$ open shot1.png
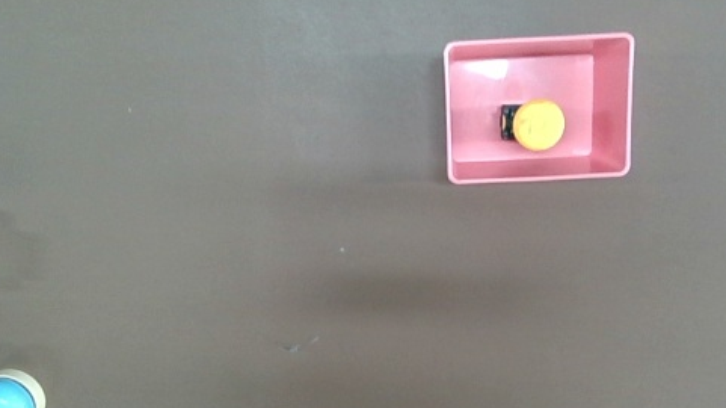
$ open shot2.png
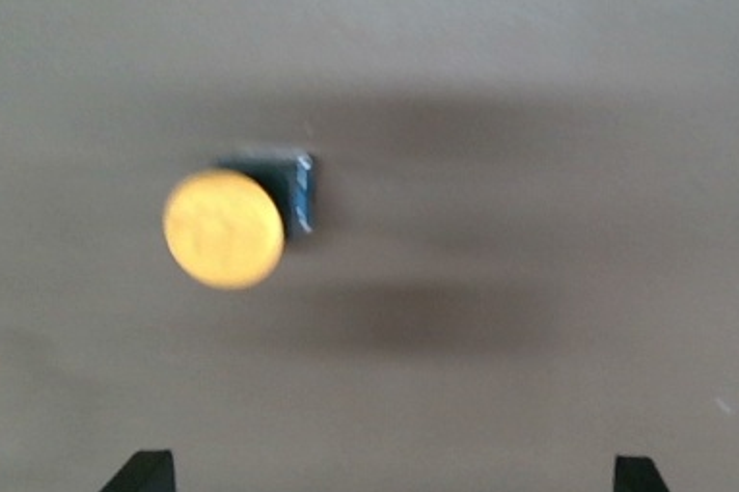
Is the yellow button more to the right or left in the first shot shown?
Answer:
right
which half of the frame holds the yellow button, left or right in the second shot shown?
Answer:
left
